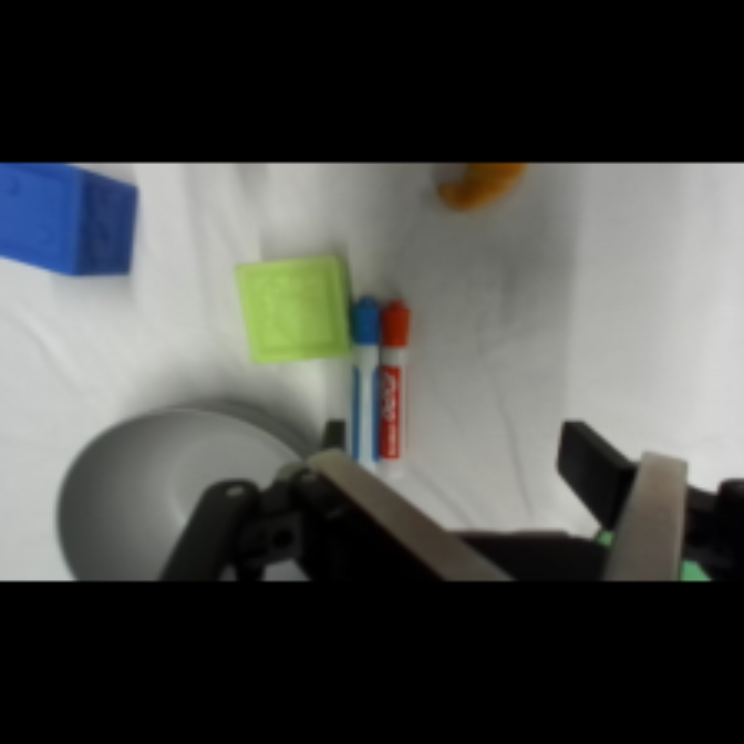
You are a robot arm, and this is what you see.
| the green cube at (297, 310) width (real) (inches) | 2.1 |
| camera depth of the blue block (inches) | 8.3 |
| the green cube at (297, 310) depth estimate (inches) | 8.5 |
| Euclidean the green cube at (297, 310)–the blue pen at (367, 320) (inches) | 1.9 |
